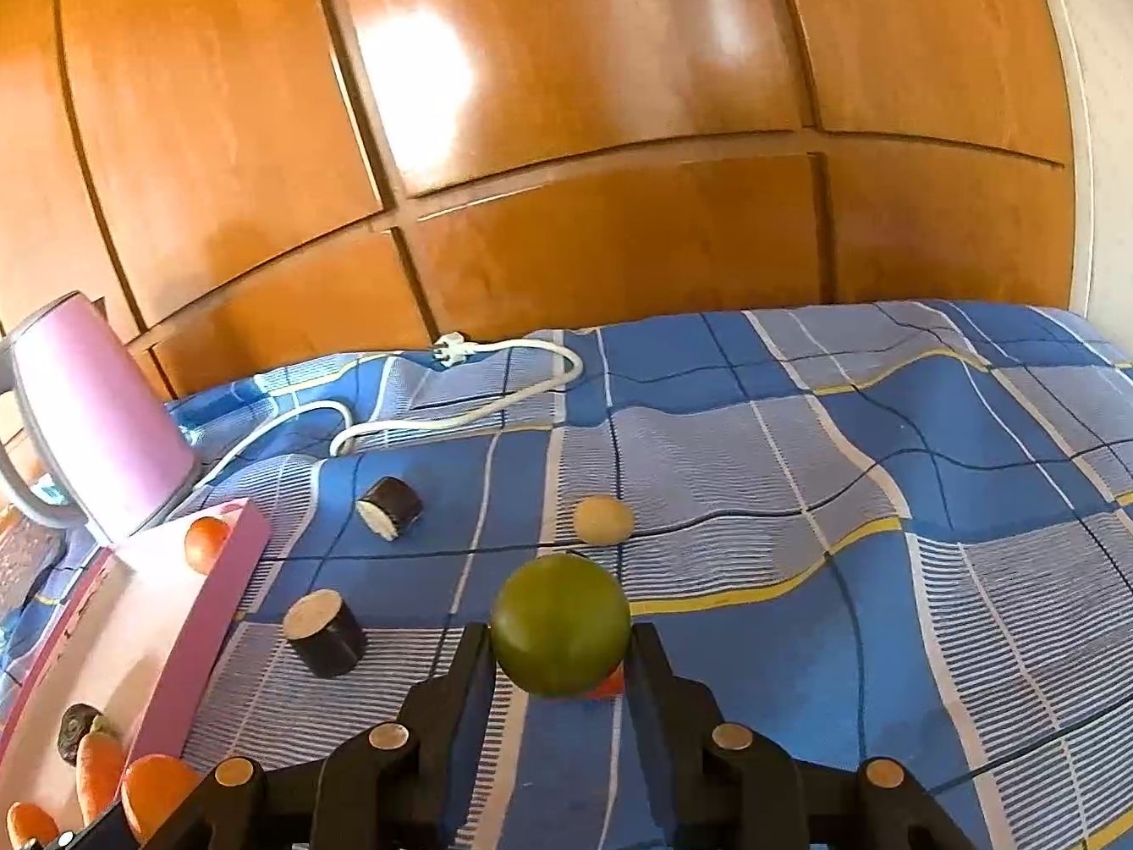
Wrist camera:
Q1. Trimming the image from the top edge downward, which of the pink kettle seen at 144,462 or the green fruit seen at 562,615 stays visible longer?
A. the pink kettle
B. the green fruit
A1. B

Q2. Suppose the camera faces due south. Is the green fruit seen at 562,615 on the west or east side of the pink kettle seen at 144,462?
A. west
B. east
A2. A

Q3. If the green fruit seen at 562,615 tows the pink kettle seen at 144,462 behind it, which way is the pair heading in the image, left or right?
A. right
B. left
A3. A

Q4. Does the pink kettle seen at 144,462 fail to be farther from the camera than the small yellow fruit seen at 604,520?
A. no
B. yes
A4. A

